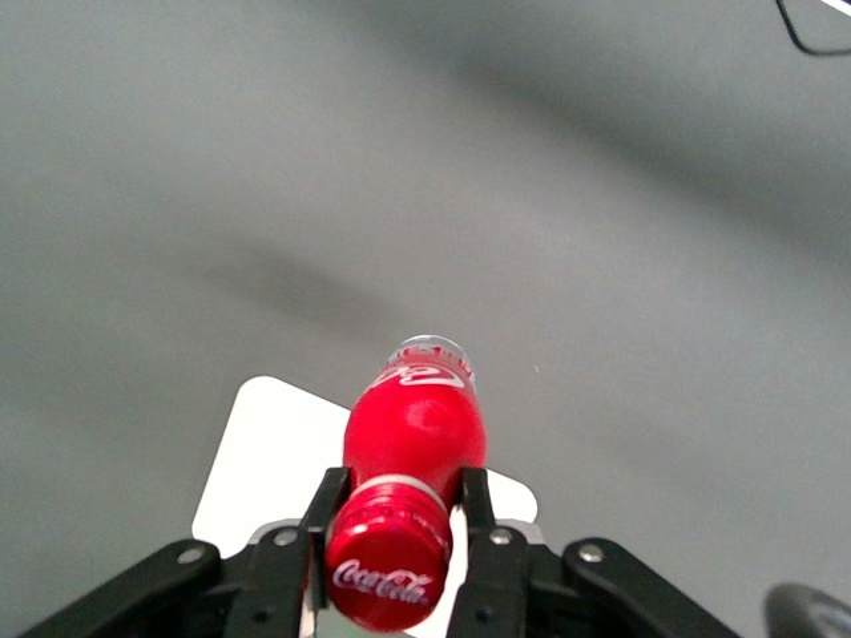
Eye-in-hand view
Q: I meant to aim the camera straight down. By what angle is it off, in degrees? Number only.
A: 16
